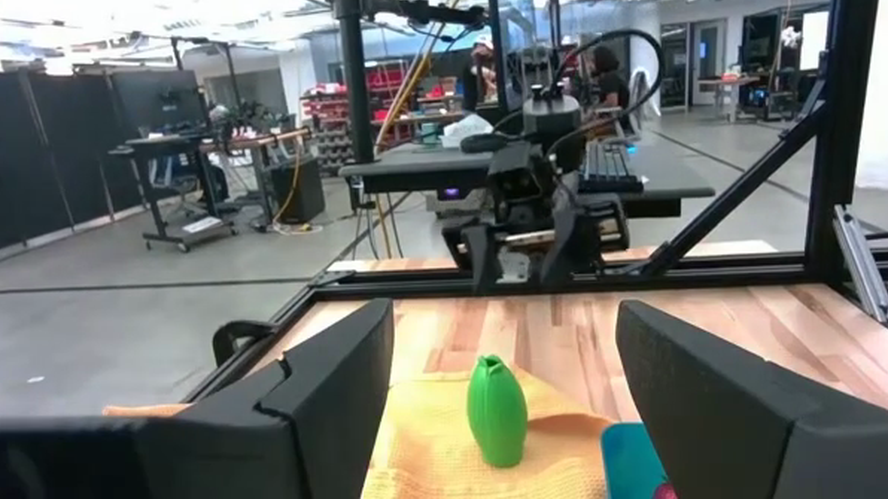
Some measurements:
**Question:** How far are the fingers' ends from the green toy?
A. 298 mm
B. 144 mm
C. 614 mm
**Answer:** A

